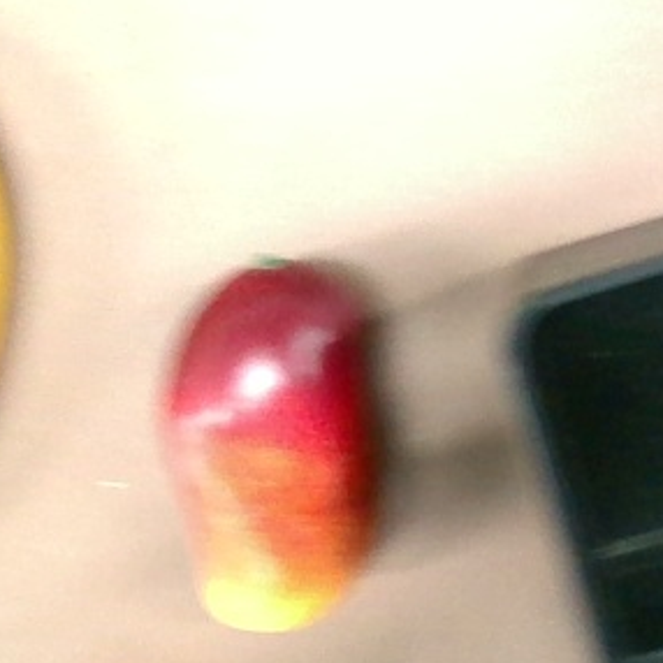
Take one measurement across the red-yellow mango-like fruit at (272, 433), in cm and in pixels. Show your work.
True size ≈ 11.7 cm
Edge pixels: (252, 269), (296, 628)
Apparent size = √((296 - 252)² + (628 - 269)²) = 362 px
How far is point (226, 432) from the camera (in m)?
0.26
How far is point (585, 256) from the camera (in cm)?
30.1
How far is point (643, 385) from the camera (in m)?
0.31
